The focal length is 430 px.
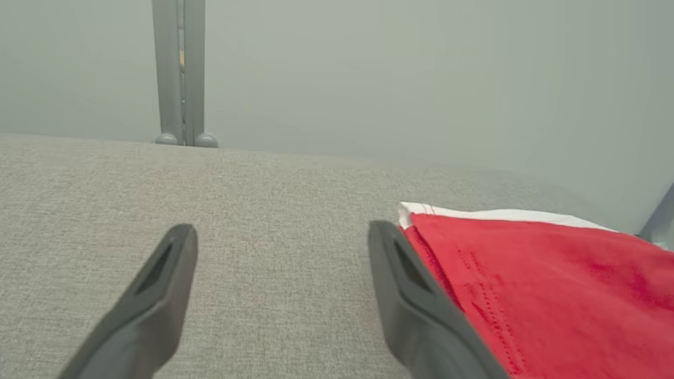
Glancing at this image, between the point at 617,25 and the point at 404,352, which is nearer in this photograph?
the point at 404,352

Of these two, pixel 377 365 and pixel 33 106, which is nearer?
pixel 377 365

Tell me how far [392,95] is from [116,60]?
1.457 ft

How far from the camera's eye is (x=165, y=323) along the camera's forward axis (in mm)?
81

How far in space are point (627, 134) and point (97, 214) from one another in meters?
0.90

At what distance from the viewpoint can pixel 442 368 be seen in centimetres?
7.1

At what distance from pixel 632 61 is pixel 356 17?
1.530 ft

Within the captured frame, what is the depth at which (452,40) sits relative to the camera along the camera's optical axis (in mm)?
710

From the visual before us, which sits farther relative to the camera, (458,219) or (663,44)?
(663,44)

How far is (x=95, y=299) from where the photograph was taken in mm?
218

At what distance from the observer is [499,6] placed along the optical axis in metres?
0.69

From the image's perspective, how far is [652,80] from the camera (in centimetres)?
80.5

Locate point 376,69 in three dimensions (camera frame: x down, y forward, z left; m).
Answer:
(-0.191, 0.711, -0.060)

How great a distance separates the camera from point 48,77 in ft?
2.02

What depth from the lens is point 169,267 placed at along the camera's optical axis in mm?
91

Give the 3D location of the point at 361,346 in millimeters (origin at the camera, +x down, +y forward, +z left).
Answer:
(84, 233, -13)

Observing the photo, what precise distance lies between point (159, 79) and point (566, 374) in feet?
2.12
